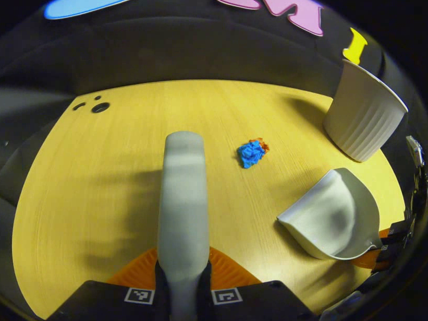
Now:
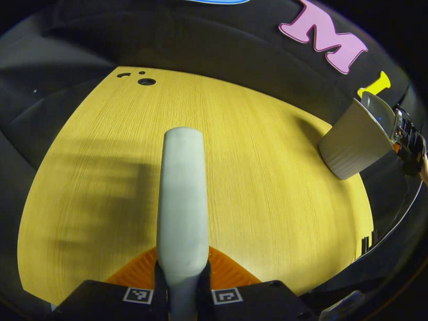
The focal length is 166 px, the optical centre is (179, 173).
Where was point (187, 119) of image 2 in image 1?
[145, 147]
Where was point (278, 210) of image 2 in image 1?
[277, 241]
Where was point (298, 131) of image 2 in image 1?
[294, 115]
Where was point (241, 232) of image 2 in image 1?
hidden
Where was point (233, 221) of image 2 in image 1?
hidden
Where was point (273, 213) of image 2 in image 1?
[270, 248]
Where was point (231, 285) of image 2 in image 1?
on the gripper
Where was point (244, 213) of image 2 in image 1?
hidden
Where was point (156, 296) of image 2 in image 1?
on the gripper
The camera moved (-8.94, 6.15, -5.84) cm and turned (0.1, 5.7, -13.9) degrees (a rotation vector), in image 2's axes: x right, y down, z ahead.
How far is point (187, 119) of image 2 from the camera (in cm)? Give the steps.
In image 1: (145, 147)
Lens distortion: too large to triangulate
Depth by eye ≈ 33.0 cm
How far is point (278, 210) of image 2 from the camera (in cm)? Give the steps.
In image 1: (277, 241)
Lens distortion: too large to triangulate
Depth by eye ≈ 25.6 cm
